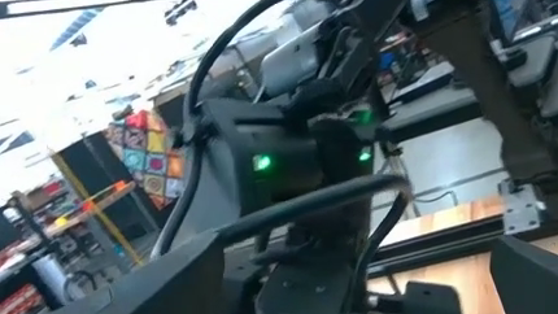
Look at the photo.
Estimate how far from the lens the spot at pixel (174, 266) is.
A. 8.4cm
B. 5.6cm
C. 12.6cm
A.
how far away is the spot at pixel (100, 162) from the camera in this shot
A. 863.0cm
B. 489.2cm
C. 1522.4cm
B.
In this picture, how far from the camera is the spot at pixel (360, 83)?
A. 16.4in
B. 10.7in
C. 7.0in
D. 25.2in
B.
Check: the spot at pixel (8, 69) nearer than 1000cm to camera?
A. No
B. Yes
B.
